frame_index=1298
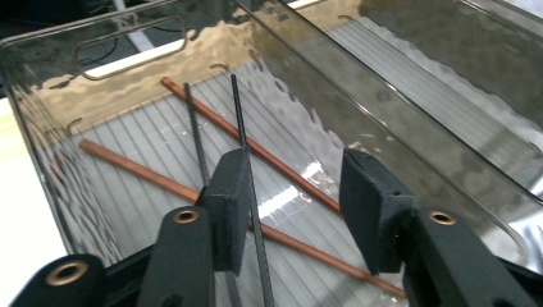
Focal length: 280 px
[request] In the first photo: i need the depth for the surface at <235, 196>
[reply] approx. 0.075 m
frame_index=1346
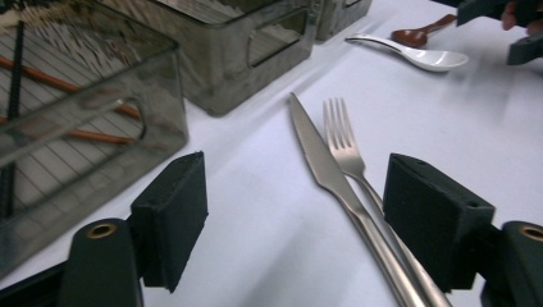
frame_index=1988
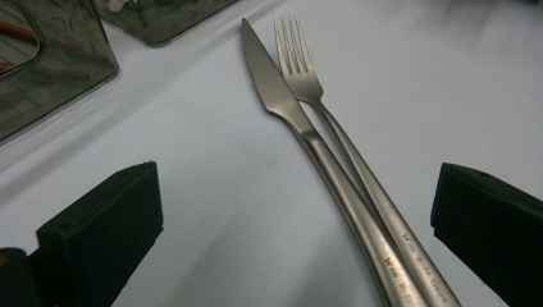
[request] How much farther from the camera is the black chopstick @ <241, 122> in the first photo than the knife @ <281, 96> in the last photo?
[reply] 0.063 m
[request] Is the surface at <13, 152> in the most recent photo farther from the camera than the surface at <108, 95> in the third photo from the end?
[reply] no
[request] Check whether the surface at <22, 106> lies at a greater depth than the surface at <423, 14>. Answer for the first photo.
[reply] no
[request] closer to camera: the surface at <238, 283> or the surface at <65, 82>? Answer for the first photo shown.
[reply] the surface at <238, 283>
